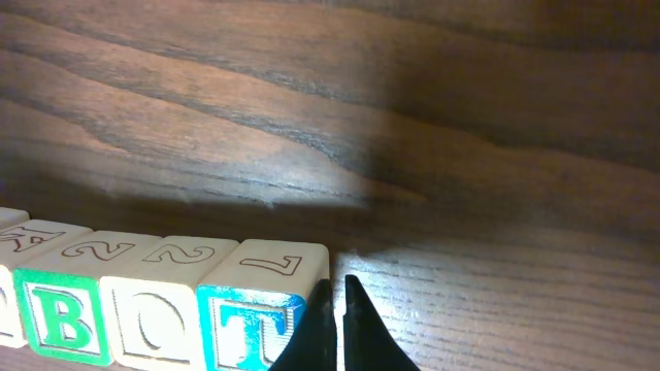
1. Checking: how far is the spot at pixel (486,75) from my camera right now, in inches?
3.5 in
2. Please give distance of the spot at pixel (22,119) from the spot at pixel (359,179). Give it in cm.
12.5 cm
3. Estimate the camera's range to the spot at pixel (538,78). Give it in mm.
87 mm
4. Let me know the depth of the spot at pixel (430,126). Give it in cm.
9.5 cm
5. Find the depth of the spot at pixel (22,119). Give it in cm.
12.1 cm
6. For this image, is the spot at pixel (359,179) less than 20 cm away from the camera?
yes
